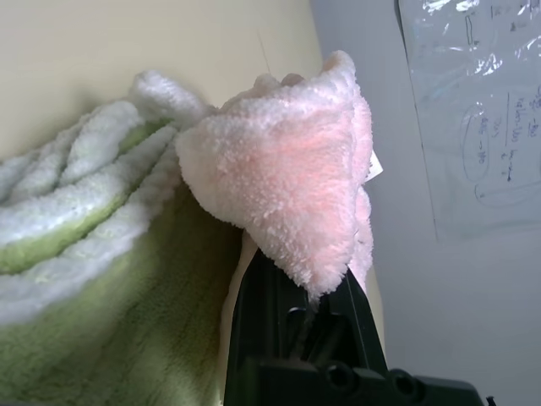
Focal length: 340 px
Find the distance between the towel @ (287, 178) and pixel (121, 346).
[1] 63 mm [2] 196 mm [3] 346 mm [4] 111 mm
[1] 63 mm
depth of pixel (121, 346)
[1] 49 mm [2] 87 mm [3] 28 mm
[2] 87 mm
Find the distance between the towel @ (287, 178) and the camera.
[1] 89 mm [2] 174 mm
[1] 89 mm
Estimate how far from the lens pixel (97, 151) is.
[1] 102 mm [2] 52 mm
[1] 102 mm
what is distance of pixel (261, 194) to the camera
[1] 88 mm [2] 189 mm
[1] 88 mm
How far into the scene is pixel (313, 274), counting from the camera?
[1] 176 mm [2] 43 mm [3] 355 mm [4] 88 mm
[4] 88 mm
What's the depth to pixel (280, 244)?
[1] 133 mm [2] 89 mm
[2] 89 mm
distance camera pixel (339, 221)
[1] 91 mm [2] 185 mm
[1] 91 mm
